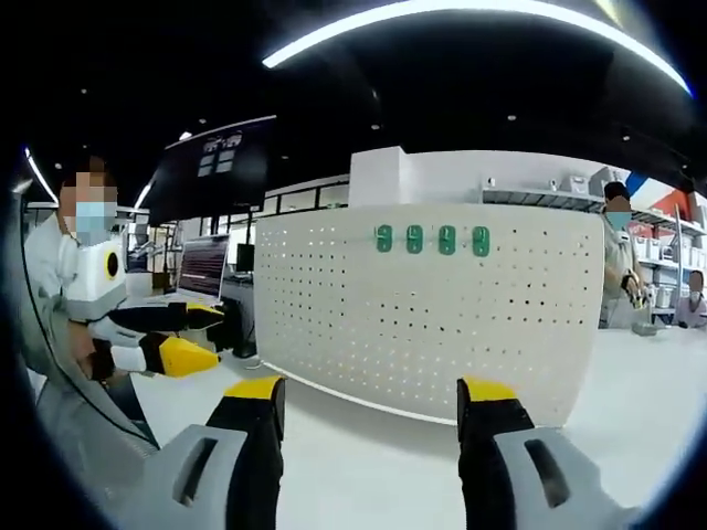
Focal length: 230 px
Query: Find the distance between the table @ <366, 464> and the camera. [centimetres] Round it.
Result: Around 24 cm.
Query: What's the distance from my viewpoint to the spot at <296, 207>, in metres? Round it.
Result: Roughly 4.33 m.
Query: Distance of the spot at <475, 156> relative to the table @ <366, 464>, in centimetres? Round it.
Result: Somewhere around 313 cm.
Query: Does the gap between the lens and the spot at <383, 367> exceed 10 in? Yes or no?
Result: yes
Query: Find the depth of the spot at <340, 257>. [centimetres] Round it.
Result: 42 cm or so.
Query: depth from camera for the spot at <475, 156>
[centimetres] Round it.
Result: The depth is 246 cm.
